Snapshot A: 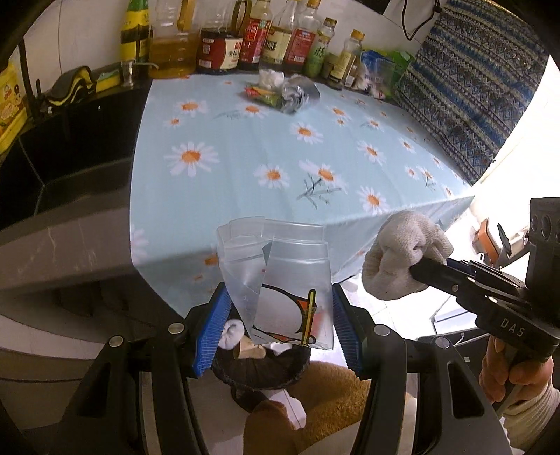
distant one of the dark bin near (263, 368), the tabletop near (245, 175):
the dark bin
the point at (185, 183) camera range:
213 mm
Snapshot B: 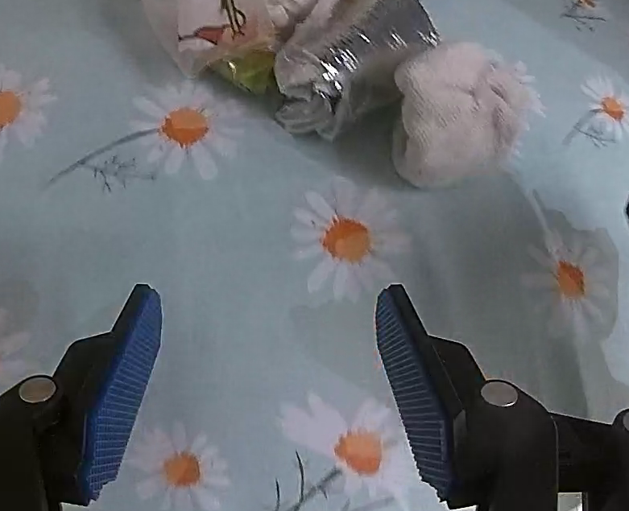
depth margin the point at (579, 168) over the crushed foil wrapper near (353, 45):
74 mm
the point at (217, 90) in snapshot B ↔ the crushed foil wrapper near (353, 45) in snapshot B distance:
80 mm
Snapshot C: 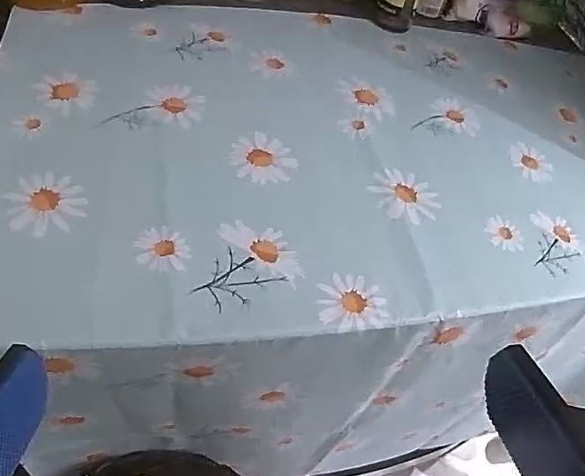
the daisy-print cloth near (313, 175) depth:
476 mm
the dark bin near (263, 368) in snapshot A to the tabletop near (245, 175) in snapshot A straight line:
488 mm
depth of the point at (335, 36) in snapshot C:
634 mm
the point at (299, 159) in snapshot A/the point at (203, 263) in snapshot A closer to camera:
the point at (203, 263) in snapshot A
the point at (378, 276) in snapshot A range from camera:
137 mm
